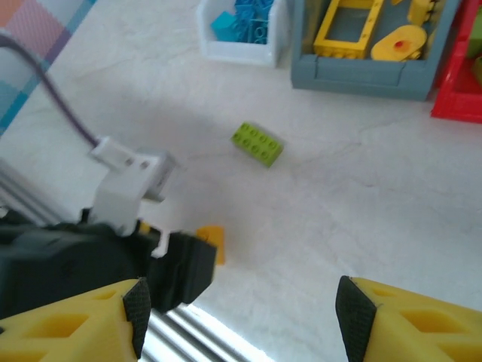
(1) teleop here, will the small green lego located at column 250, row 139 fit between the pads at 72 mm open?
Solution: yes
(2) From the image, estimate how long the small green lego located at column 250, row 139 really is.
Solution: 66 mm
